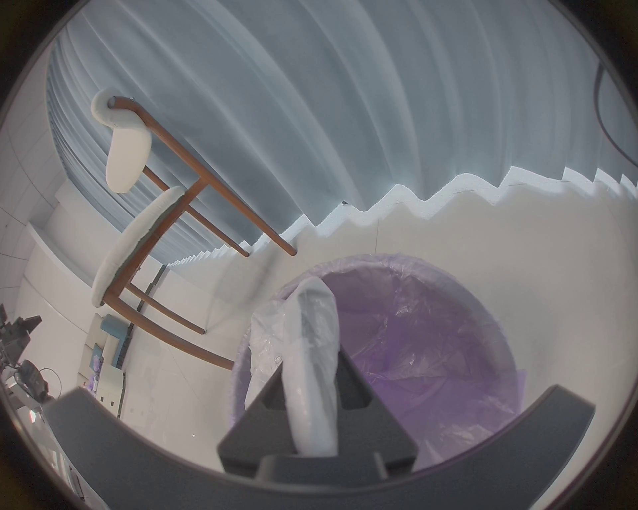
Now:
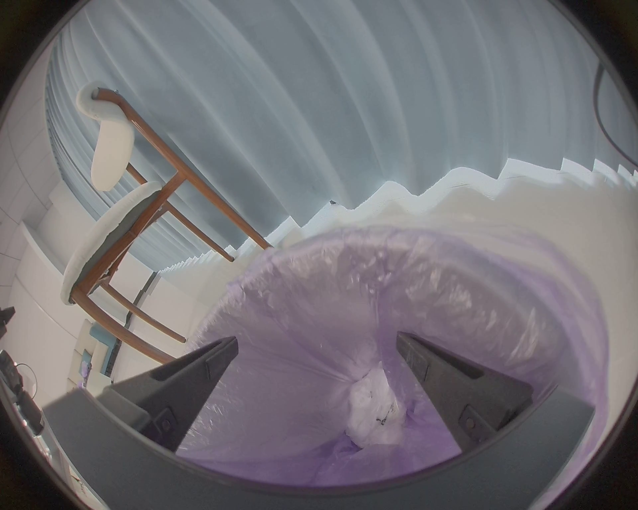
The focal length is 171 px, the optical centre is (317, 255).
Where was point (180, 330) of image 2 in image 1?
[198, 322]
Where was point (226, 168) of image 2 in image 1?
[243, 170]
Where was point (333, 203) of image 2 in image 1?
[345, 204]
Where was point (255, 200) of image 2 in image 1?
[270, 200]
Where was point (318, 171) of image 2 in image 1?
[333, 175]
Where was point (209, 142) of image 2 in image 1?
[226, 145]
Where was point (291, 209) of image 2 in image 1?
[306, 209]
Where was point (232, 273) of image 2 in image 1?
[248, 269]
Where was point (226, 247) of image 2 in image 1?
[241, 242]
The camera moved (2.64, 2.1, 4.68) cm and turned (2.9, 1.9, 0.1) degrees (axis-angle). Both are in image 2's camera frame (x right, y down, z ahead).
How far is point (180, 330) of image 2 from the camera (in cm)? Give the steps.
Same point in image 1: (198, 322)
Lens distortion: too large to triangulate
Estimated depth ≈ 65.2 cm
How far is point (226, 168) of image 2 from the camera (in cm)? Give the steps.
Same point in image 1: (243, 170)
Lens distortion: too large to triangulate
Estimated depth ≈ 50.0 cm
